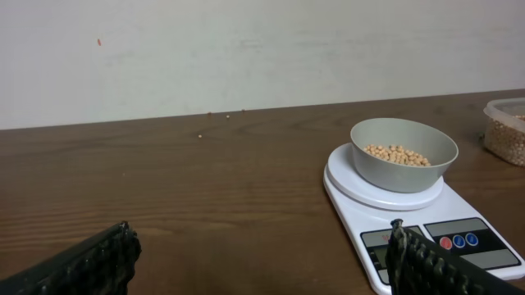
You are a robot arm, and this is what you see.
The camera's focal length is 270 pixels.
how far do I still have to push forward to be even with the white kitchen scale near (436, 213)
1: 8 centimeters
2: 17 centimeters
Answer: 2
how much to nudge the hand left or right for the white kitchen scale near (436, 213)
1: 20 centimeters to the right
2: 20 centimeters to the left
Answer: 1
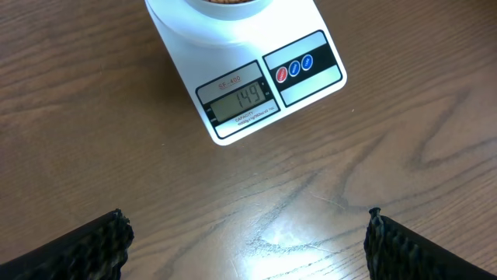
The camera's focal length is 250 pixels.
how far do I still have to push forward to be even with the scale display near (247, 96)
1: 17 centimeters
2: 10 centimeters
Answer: 1
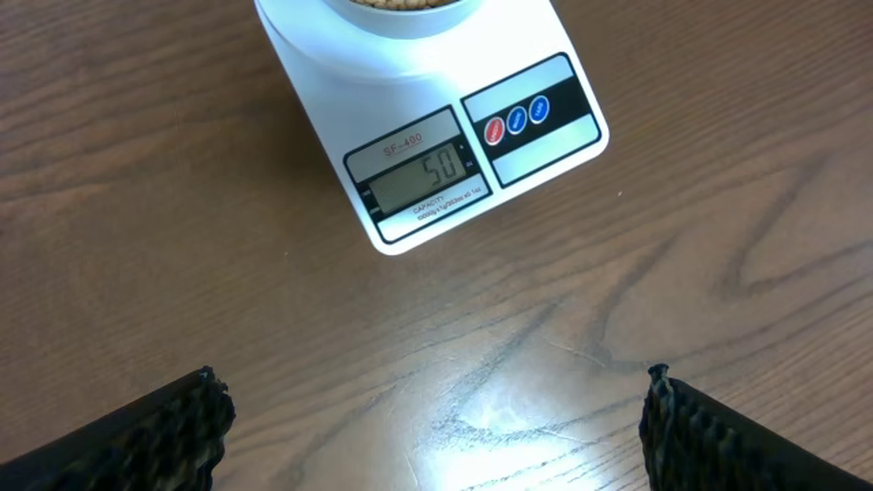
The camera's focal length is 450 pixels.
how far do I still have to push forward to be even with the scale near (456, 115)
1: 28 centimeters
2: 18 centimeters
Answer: 2
